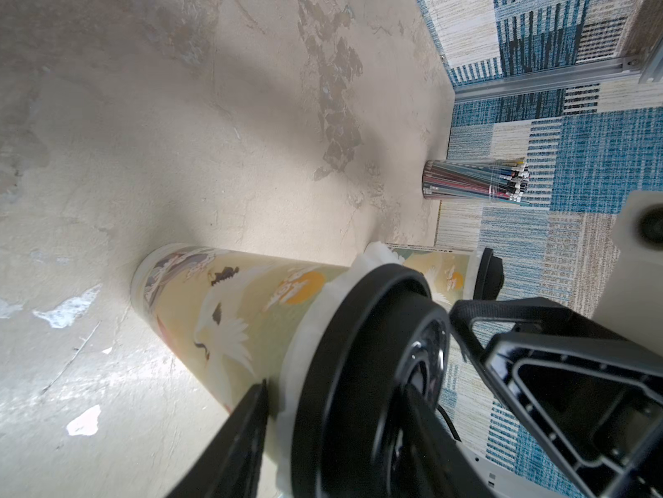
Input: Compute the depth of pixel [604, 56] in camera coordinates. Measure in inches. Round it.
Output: 23 in or so.
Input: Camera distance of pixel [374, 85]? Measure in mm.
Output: Depth: 355 mm.
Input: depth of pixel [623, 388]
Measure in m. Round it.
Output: Pixel [623, 388] sits about 0.12 m away.
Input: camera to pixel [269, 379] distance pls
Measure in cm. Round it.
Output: 9 cm from the camera.
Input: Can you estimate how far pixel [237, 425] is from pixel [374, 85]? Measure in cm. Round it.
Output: Straight line: 38 cm.
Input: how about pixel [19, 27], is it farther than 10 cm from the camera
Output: Yes
